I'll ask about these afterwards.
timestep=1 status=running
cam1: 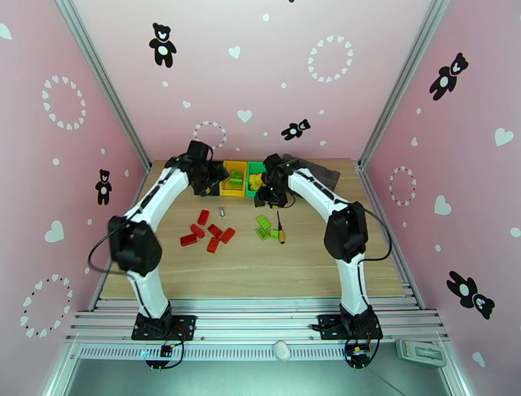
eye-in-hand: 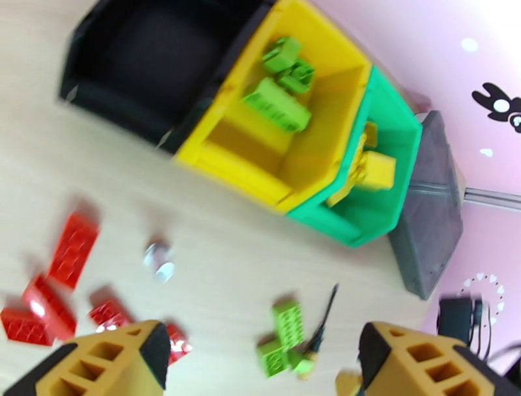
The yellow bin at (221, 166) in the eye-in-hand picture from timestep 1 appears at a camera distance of 0.22 metres.
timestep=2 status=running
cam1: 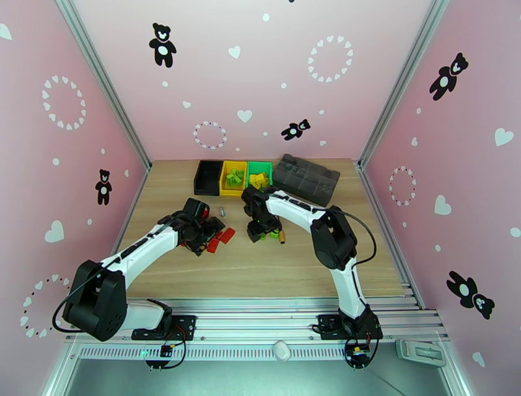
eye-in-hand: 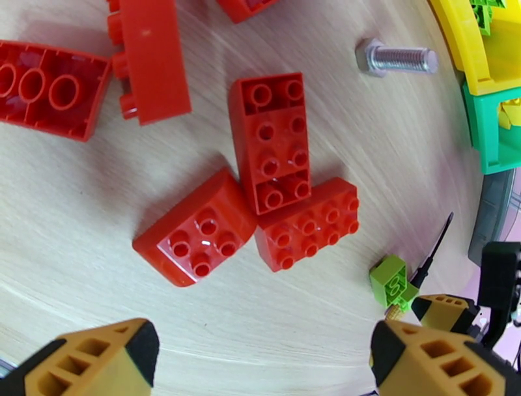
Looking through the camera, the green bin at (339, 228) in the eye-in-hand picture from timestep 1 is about 0.30 metres away.
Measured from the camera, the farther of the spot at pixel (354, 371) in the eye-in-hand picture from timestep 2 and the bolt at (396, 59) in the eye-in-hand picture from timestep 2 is the spot at pixel (354, 371) in the eye-in-hand picture from timestep 2.
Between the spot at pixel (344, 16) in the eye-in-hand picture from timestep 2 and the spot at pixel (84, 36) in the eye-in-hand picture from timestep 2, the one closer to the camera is the spot at pixel (84, 36) in the eye-in-hand picture from timestep 2.
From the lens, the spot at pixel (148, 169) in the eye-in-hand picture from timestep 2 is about 0.12 metres away.
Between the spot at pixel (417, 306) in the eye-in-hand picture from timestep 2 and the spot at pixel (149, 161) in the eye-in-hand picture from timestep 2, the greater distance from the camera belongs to the spot at pixel (417, 306) in the eye-in-hand picture from timestep 2.
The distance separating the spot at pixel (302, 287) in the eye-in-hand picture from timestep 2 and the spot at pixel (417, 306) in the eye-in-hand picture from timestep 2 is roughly 0.14 metres.
